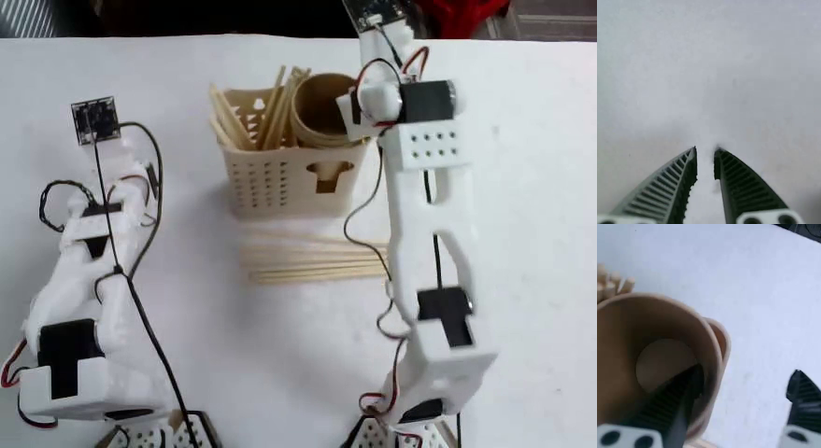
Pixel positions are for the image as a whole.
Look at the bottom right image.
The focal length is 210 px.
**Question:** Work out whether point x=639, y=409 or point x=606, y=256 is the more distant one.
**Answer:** point x=606, y=256

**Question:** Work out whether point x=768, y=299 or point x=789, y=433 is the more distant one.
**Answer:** point x=768, y=299

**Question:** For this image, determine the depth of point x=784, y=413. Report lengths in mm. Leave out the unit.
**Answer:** 294

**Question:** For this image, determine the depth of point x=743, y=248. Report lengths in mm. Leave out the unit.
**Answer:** 318

